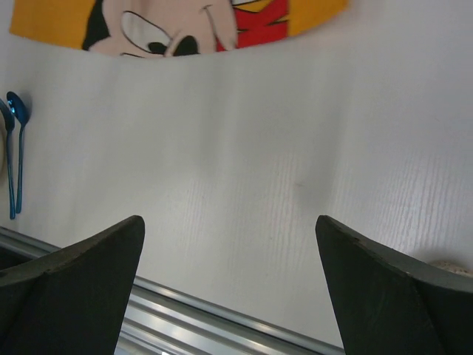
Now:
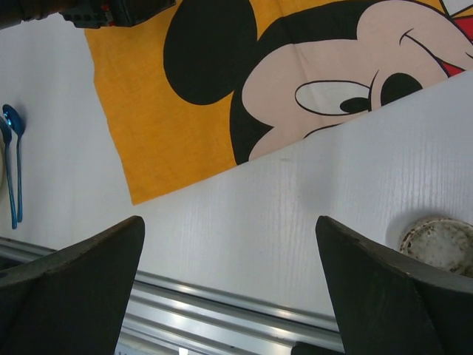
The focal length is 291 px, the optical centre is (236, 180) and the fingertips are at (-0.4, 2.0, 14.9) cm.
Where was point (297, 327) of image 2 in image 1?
[281, 344]
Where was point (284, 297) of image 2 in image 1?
[271, 314]
